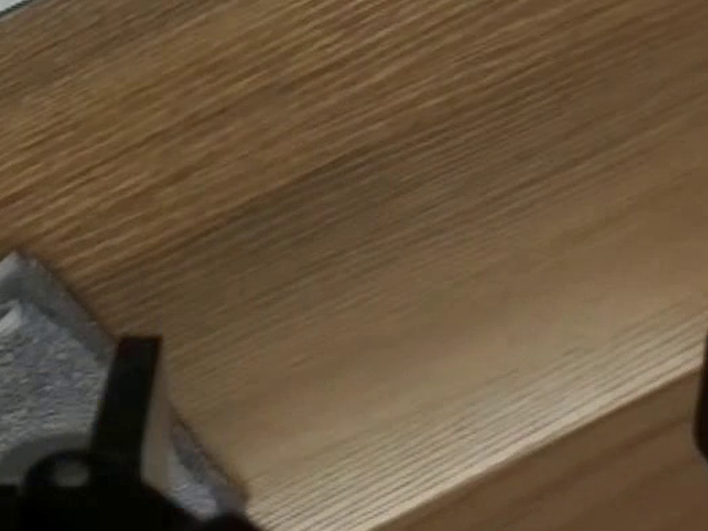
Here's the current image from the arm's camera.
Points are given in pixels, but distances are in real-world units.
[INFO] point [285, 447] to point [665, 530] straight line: 0.204 metres.
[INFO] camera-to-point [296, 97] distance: 0.378 metres.
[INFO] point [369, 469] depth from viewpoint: 0.450 metres.
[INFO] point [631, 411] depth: 0.473 metres.
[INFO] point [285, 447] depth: 0.435 metres.
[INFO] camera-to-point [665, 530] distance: 0.506 metres.
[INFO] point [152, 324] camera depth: 0.397 metres.
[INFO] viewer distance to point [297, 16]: 0.367 metres.
